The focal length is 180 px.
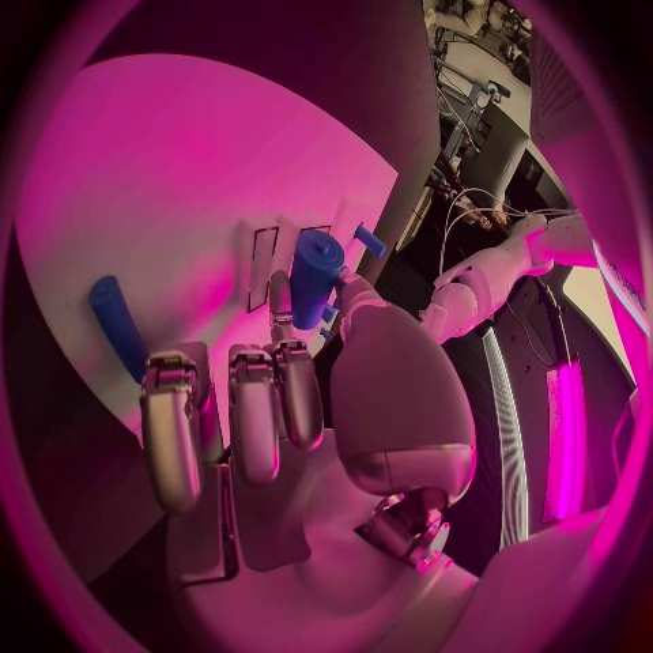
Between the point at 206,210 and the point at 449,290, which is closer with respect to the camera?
the point at 206,210

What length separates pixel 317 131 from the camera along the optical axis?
94 mm

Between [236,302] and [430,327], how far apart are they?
324mm

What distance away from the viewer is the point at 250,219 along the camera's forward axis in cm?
9.6

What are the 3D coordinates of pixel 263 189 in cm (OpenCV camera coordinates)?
(-3.3, -6.3, 9.2)

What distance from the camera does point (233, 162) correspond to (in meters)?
0.069

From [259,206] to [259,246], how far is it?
0.020 m

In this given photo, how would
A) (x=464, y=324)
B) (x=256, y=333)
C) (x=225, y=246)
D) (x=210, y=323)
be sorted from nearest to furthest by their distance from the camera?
(x=225, y=246), (x=210, y=323), (x=256, y=333), (x=464, y=324)

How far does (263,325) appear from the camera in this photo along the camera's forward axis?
17.4 cm

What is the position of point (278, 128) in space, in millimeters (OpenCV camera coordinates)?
(-23, -84, 75)

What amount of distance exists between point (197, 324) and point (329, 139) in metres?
0.137

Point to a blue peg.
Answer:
[119, 327]

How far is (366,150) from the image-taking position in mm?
146

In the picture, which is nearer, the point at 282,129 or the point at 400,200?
the point at 282,129

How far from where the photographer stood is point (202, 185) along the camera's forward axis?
2.50 inches

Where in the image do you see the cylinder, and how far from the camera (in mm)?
[316, 276], 106 mm

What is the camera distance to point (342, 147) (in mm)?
120

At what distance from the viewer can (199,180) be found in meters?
0.061

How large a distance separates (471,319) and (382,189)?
0.834ft
